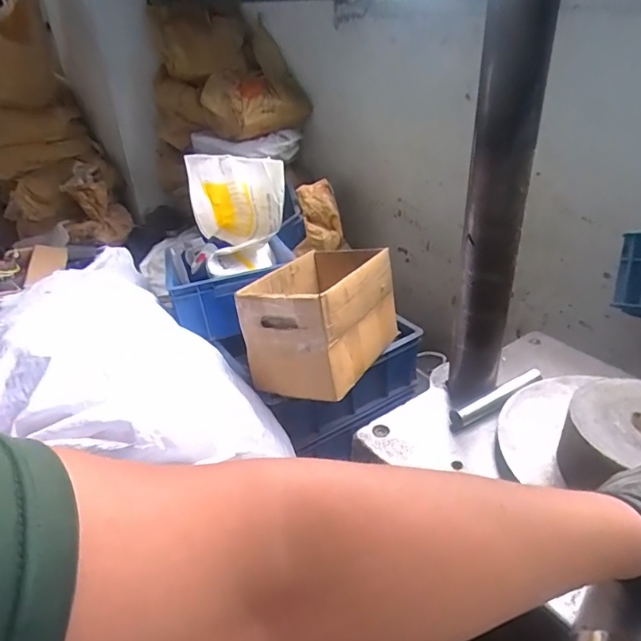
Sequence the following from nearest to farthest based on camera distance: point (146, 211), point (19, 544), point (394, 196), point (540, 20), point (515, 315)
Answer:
point (19, 544) → point (540, 20) → point (515, 315) → point (394, 196) → point (146, 211)

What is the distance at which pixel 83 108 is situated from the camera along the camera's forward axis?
6.020 ft

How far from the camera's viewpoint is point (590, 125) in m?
0.96

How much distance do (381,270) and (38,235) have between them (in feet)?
4.84

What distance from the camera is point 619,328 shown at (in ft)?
3.61

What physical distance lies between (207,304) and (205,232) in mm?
232

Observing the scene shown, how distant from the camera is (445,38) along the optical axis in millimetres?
1152

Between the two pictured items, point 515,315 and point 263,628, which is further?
point 515,315

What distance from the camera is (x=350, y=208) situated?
1.60 metres

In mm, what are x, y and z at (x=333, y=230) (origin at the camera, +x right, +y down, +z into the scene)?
(39, -265, 1458)

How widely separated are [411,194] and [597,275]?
0.55m

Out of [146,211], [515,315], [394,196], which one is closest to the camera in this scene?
[515,315]

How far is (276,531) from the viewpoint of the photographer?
20.8 cm

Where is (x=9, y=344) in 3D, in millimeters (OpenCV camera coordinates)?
(-524, 41, 836)

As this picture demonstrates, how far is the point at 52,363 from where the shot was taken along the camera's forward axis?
79.7 centimetres

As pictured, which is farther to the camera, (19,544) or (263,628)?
(263,628)

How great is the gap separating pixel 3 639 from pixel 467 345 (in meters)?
0.57

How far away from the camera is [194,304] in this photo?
3.479 ft

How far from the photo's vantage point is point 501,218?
0.54 meters

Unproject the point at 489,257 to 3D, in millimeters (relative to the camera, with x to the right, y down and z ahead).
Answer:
(193, -72, 566)

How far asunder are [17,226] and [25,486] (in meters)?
2.03

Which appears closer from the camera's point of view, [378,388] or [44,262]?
[378,388]

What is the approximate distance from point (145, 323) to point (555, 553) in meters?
0.82
